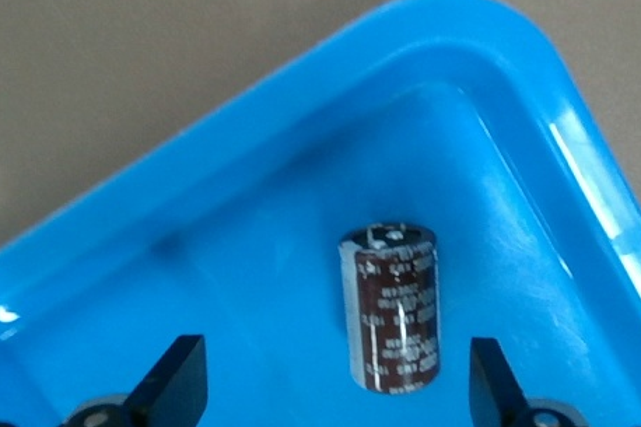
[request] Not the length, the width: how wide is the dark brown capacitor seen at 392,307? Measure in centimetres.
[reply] 2.8 centimetres
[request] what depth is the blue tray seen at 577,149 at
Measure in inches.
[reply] 5.7 inches
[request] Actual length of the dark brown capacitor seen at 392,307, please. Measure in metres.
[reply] 0.053 metres
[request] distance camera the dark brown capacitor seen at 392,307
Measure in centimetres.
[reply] 15.8 centimetres
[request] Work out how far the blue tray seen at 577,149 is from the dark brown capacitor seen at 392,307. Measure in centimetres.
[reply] 6.8 centimetres
